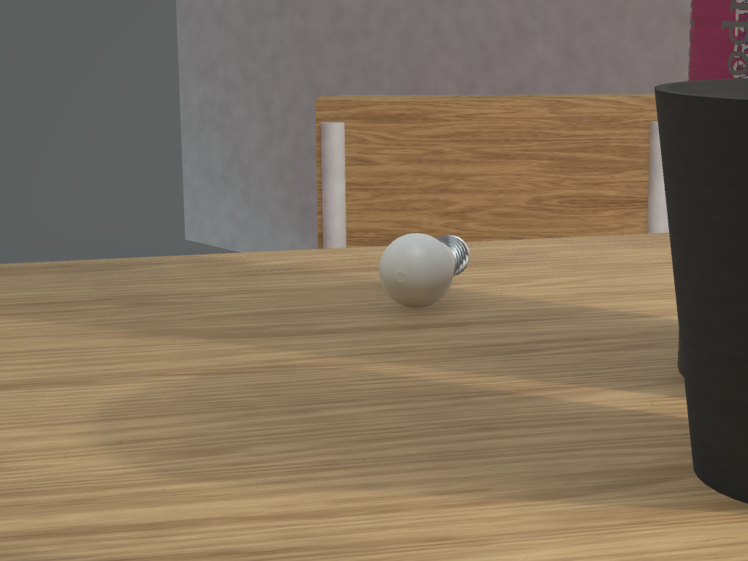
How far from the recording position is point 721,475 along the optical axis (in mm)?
325

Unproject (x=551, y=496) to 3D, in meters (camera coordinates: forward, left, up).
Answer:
(0.326, -0.043, -0.052)

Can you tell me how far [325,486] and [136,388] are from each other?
0.350 feet

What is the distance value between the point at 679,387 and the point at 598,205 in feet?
3.889

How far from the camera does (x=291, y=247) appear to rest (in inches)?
195.18

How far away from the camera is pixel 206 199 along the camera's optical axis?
534.4 centimetres

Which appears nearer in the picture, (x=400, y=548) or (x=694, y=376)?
(x=400, y=548)

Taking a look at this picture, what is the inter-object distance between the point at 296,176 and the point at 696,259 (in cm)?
458.6

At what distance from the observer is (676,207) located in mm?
320

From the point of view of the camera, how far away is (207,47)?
518.7 cm

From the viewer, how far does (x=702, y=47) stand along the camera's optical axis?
400 millimetres

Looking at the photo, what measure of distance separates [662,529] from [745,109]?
0.311 feet

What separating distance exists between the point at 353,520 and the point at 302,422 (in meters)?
0.075

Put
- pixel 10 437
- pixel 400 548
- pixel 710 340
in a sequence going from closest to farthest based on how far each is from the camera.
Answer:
1. pixel 400 548
2. pixel 710 340
3. pixel 10 437

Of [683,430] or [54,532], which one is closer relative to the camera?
[54,532]

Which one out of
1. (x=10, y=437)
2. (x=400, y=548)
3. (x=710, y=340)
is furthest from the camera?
(x=10, y=437)

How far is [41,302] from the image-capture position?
21.20 inches

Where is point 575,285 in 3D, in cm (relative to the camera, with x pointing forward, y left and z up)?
(55.9, -8.3, -0.2)

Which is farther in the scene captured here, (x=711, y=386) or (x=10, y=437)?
(x=10, y=437)

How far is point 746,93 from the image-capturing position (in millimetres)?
357

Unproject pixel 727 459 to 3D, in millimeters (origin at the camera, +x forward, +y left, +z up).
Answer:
(322, -84, -42)

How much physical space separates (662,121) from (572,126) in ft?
4.149

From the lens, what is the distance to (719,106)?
0.971ft
